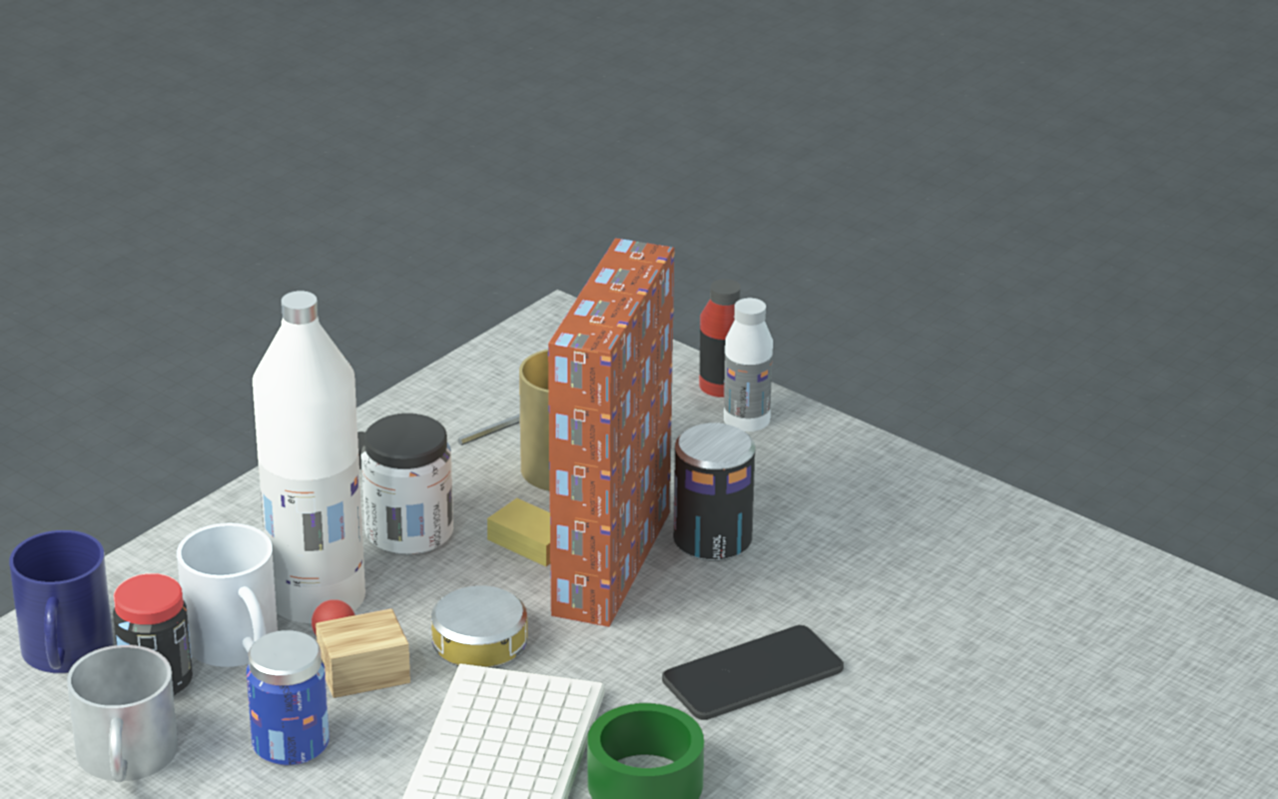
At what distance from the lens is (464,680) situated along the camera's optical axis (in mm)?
2668

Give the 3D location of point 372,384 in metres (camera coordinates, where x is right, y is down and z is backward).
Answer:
(-0.396, -0.023, -4.578)

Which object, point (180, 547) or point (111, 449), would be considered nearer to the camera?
point (180, 547)

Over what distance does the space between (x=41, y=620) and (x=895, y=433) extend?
79.46 inches

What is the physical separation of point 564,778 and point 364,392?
2056 millimetres

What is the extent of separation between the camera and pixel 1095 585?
9.249 feet

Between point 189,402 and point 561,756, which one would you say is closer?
point 561,756

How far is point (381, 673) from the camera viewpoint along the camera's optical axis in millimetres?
2671

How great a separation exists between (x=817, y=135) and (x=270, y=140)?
934mm

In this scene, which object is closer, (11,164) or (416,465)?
(416,465)

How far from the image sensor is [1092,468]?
4399 mm

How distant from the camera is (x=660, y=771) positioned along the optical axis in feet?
8.247

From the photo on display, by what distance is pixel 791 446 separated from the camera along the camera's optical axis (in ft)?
9.880

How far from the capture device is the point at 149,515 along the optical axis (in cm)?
428.2

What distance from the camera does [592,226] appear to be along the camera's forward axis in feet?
16.368

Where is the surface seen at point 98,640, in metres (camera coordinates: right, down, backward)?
(-0.474, 0.212, -2.699)

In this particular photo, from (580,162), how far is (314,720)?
2693 mm
